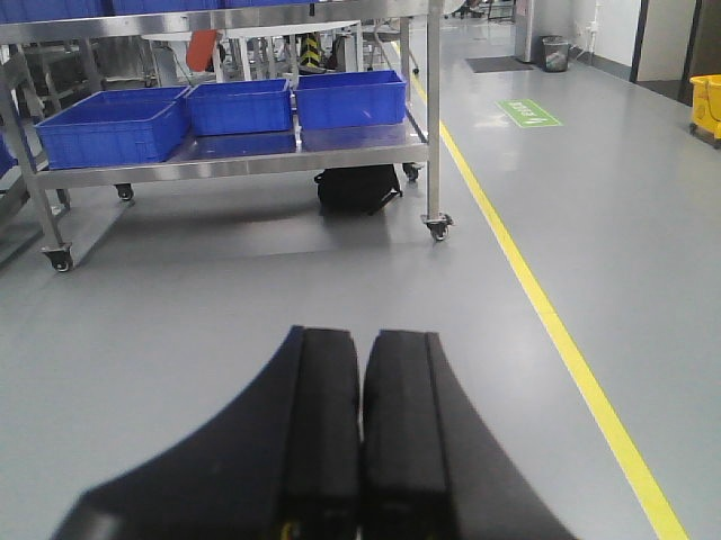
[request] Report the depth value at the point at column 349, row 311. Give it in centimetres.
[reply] About 173.8 cm.
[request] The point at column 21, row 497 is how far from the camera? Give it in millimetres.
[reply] About 1178 mm.
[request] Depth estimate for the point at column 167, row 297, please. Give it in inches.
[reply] About 73.5 in.
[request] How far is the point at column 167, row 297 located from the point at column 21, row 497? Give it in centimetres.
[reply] About 78.3 cm.
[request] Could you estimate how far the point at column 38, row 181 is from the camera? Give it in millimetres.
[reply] About 1941 mm.
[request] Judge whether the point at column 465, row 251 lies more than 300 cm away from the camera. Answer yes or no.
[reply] No.
